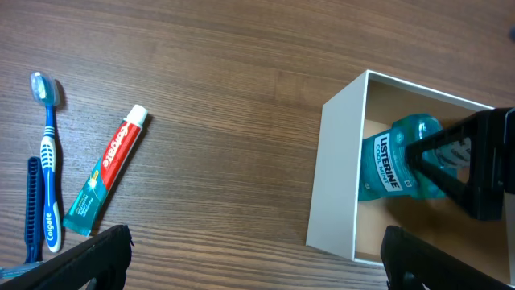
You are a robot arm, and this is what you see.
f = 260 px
<question>What's the distance from the claw tips to the white printed label at (x=381, y=142)? (in centimetres)</question>
<answer>Estimated at 20.8 centimetres.</answer>
<question>how far in front of the tool tip is the dark blue comb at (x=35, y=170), along the approach
(in centimetres)</question>
<answer>Roughly 15.5 centimetres.</answer>
<question>Is the blue-and-white toothbrush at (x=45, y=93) on the left or right of the gripper as seen in the photo?</question>
<answer>Left, no doubt.</answer>
<question>For alignment with the dark blue comb, would you move the gripper left or right?</question>
<answer>The dark blue comb? left.</answer>
<question>How far does the arm still need to advance before the fingertips are even with the blue-and-white toothbrush? (in centimetres)</question>
<answer>20.0 centimetres more.</answer>
